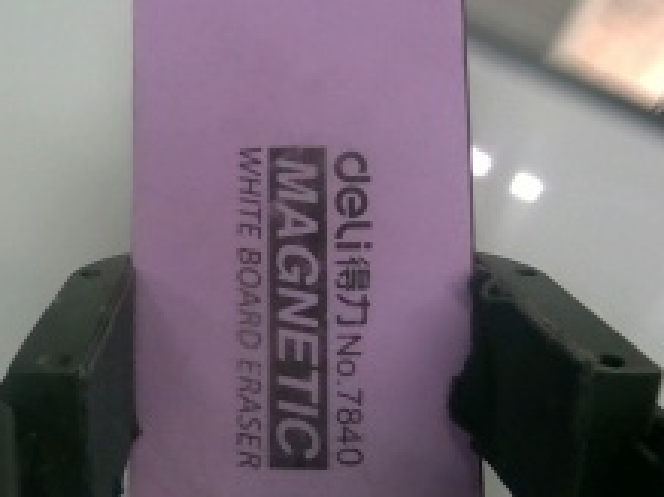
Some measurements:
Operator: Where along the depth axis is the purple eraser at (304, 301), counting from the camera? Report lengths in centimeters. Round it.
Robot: 9 cm.
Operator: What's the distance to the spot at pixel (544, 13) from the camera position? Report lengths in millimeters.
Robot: It's about 1542 mm away.
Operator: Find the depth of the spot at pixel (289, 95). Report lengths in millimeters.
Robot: About 91 mm from the camera.
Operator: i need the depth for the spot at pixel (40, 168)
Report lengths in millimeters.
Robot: That's 140 mm.
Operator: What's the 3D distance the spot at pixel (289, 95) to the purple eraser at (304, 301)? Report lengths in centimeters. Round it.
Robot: 3 cm or so.
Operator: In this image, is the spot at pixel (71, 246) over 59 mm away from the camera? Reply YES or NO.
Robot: YES
